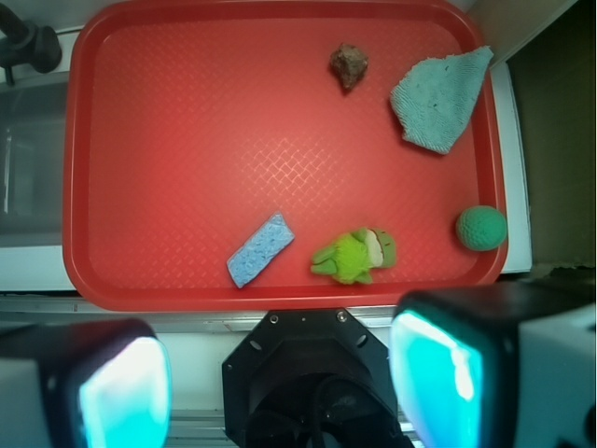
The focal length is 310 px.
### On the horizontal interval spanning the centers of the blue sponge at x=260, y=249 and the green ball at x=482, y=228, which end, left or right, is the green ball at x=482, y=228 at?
Right

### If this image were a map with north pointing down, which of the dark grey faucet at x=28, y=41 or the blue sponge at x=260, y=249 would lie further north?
The blue sponge

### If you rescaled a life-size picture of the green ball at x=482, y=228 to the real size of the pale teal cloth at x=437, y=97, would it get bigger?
Yes

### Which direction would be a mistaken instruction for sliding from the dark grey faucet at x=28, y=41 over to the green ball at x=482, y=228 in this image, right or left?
Left

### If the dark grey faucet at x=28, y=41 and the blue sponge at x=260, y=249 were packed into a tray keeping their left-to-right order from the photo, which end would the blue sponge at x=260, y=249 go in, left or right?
Right

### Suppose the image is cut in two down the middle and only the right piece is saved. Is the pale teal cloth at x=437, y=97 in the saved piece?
Yes

